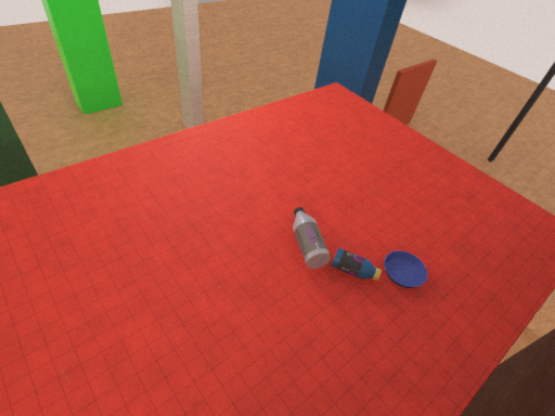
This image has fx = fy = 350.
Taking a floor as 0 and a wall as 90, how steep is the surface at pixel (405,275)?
0°.
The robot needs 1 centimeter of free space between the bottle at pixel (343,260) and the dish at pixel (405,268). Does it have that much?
Yes.
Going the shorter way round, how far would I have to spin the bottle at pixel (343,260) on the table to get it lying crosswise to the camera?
24°.
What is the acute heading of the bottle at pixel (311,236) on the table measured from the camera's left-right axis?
76°.
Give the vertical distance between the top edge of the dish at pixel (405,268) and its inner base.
2 centimeters.
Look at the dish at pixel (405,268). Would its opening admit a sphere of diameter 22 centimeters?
No.
